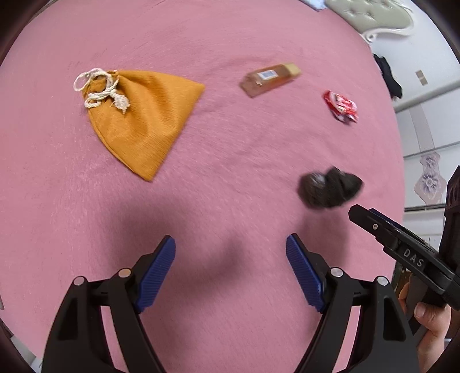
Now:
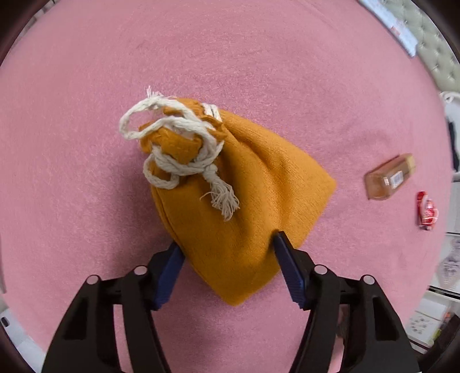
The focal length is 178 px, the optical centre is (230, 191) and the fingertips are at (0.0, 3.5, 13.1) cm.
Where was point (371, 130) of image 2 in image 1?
[237, 57]
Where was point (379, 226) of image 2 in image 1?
[275, 115]
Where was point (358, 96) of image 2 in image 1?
[221, 42]
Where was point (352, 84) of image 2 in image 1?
[219, 37]
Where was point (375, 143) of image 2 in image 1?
[246, 63]
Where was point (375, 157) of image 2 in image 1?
[247, 71]
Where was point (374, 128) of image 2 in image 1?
[241, 55]
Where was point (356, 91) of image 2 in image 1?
[220, 40]
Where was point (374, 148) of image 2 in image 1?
[246, 67]
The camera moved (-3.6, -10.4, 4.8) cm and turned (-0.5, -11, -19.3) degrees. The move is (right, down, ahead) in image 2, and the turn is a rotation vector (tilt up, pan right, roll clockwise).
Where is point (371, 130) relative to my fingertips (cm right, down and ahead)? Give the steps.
Same point in image 1: (237, 57)
Lens distortion: too large to triangulate
Depth by eye ≈ 13.6 cm
Right of the camera ≈ 15.0 cm
Down from the camera ≈ -6.5 cm
Offset = (right, down, depth) - fingertips = (15.0, -6.5, 13.6) - (0.0, 3.5, 13.1) = (15.0, -10.0, 0.5) cm
Between the fingers? no
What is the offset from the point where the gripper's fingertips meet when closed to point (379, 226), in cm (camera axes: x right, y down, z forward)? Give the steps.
Same point in image 1: (275, 115)
Lens distortion: too large to triangulate
Depth by eye ≈ 13.6 cm
Right of the camera ≈ 15.9 cm
Down from the camera ≈ 3.7 cm
Offset = (right, down, depth) - fingertips = (15.9, 3.7, 13.6) - (0.0, 3.5, 13.1) = (15.9, 0.2, 0.5) cm
Between the fingers? no
